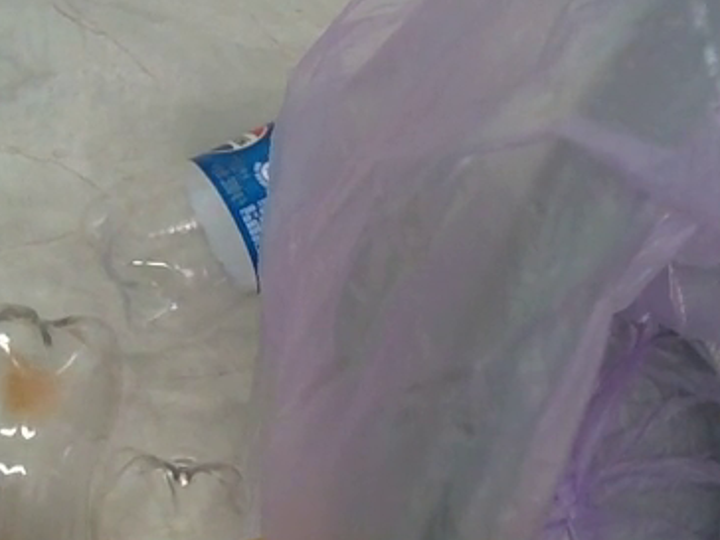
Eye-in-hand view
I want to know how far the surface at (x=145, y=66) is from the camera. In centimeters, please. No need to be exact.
33 centimeters
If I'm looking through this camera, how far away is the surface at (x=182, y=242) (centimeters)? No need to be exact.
32 centimeters
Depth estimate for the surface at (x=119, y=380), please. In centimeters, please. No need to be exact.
31 centimeters
